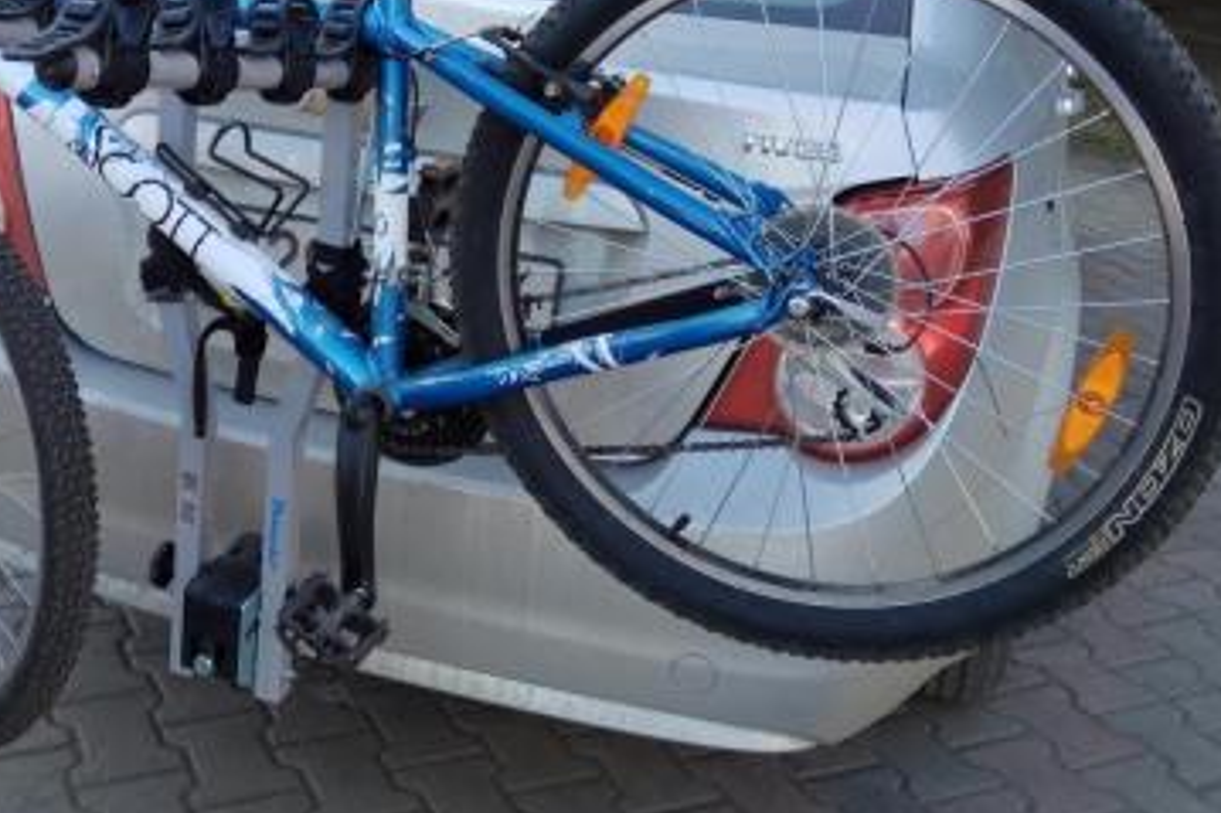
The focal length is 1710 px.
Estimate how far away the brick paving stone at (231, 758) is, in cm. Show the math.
Edges: (233, 699), (272, 798)
Actual size: about 17.8 cm
Apparent size = sqrt((272 - 233)^2 + (798 - 699)^2) = 106 px
Distance from the camera = focal length * actual size / apparent size = 1710 * 17.8 / 106 = 287.2 cm
